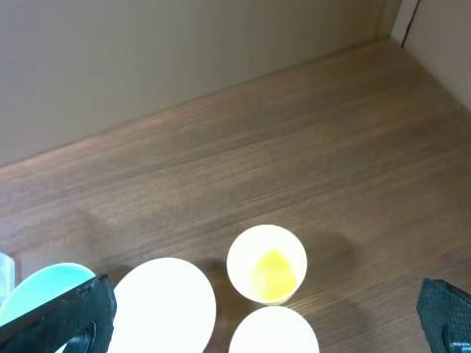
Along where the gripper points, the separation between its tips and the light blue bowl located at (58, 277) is 20.8 cm.
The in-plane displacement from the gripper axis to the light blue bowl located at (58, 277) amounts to 25.1 cm to the left and 18.8 cm down.
